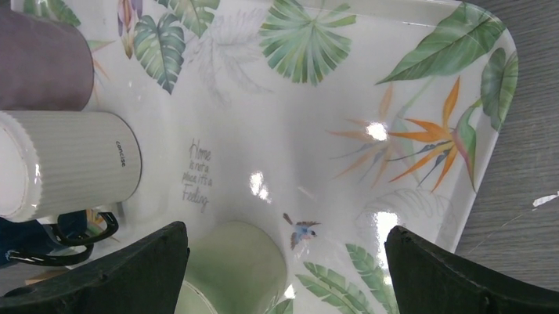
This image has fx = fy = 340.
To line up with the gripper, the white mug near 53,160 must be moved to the right in this image.
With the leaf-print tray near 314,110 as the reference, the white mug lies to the left in the picture.
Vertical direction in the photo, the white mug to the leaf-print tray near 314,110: up.
